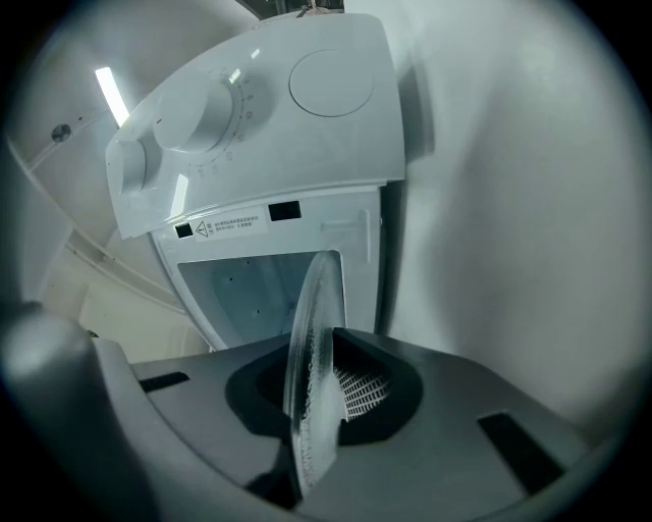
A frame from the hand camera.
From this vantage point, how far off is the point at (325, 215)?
about 10.0cm
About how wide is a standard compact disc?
A standard compact disc is about 12 centimetres across.
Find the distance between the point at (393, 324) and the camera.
about 14.5cm
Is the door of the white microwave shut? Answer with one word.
No
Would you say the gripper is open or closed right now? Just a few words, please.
Closed on a clear disc
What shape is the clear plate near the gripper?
The clear plate is a round, flat disc, seen nearly edge-on.
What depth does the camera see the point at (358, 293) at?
about 12.9cm
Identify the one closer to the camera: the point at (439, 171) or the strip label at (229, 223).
the point at (439, 171)
